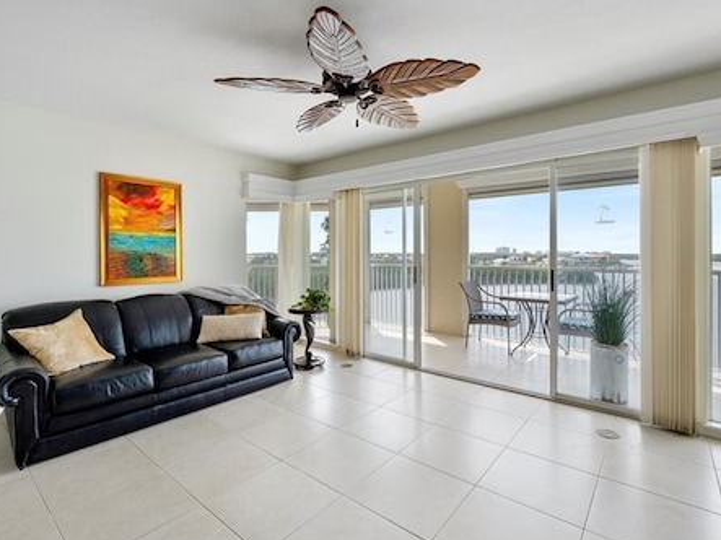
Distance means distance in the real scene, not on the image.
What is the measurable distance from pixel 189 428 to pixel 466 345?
12.2 ft

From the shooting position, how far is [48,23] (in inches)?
80.4

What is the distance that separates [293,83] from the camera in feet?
6.82

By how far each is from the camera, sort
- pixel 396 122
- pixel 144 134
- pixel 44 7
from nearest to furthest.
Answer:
pixel 44 7, pixel 396 122, pixel 144 134

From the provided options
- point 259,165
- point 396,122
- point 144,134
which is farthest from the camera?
point 259,165

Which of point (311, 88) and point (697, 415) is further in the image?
point (697, 415)

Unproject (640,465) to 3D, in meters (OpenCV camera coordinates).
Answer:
(1.70, 1.18, 2.41)

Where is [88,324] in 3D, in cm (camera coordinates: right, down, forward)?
(-227, 45, 322)

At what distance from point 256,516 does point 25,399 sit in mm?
1633

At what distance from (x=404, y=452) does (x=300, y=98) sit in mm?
2754

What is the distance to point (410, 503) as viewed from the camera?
6.73 feet

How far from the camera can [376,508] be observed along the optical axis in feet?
6.61

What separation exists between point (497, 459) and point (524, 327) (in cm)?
331

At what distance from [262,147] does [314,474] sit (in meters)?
3.59

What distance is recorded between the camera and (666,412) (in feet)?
9.49

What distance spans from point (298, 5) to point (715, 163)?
3130 mm

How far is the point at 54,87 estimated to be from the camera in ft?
9.32

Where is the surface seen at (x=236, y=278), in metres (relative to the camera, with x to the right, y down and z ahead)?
(-1.56, 0.10, 4.84)

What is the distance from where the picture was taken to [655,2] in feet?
6.20

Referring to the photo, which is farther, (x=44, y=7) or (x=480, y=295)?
(x=480, y=295)

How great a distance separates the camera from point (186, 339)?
3.82 m

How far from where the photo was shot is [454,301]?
6102 mm

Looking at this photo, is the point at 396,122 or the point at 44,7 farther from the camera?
the point at 396,122
